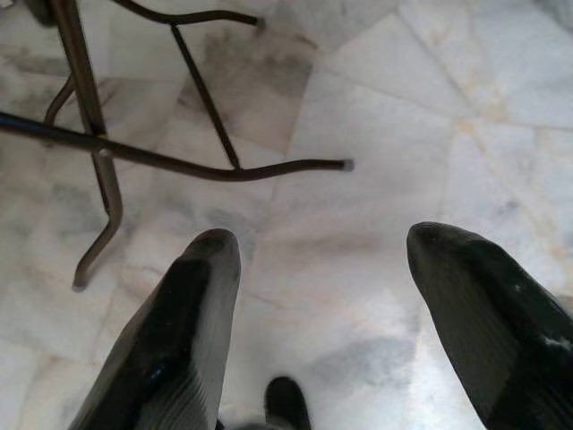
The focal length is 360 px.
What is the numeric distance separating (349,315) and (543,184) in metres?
0.440

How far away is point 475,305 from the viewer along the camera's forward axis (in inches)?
2.65

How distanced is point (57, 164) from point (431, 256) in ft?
3.371

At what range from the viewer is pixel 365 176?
0.737 metres

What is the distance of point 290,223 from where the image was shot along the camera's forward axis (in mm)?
733

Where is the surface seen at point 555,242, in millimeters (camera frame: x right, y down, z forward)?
(479, 55, 637)

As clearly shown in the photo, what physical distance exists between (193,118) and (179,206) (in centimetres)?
22.2

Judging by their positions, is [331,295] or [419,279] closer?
[419,279]

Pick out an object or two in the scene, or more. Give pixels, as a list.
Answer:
- tiled floor (376,134)

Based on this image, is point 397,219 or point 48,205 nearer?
point 397,219

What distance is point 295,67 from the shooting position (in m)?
0.863

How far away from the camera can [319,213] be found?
0.728m

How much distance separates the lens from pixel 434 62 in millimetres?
806

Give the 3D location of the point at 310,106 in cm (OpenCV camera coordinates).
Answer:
(5.4, -24.1, 82.5)

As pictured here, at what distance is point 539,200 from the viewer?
0.665m

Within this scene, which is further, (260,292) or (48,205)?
(48,205)

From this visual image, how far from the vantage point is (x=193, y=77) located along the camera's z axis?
0.731 meters

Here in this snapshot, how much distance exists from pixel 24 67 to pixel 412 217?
113.8 centimetres
